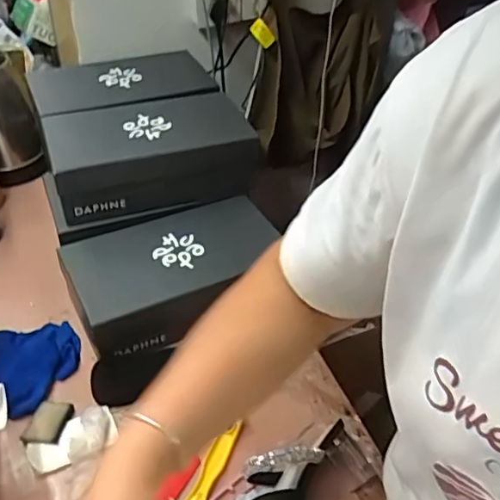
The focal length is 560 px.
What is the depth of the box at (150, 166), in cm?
86.3
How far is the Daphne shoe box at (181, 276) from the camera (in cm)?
80.6
